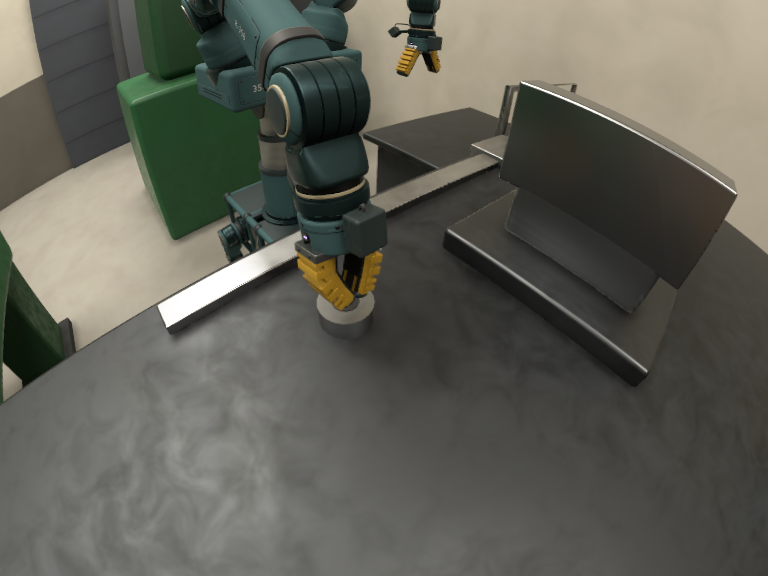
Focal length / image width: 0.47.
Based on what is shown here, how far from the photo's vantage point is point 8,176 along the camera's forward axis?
2.057m

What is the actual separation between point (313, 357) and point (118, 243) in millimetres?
2113

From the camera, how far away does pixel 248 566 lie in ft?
0.785

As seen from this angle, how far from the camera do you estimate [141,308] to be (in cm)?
145.5

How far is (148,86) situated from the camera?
1.373m

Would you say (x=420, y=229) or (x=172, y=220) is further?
(x=172, y=220)

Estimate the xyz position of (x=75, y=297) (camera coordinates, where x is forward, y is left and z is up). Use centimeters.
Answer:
(146.4, 170.8, -5.3)

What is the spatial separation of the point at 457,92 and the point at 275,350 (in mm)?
2102

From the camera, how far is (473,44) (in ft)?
5.551

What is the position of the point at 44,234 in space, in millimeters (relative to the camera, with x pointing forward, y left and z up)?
(1849, 2611, 411)

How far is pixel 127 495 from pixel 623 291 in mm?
646

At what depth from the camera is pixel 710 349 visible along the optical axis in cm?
42.5

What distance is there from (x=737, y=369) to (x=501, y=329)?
1.556 ft

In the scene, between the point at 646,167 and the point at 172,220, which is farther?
the point at 172,220

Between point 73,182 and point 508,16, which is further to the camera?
point 73,182

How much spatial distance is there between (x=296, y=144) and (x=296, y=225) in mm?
880

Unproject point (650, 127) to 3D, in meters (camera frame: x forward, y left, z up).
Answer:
(1.226, -1.243, 0.749)

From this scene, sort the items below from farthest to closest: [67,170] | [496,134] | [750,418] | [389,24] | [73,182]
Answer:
[67,170], [73,182], [389,24], [496,134], [750,418]

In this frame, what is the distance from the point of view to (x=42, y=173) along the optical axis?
2371mm

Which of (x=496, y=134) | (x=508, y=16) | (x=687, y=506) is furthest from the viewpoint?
(x=508, y=16)

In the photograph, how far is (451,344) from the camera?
42.9 centimetres

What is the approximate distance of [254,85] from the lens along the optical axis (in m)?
0.683

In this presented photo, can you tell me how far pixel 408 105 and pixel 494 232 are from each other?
215.6cm
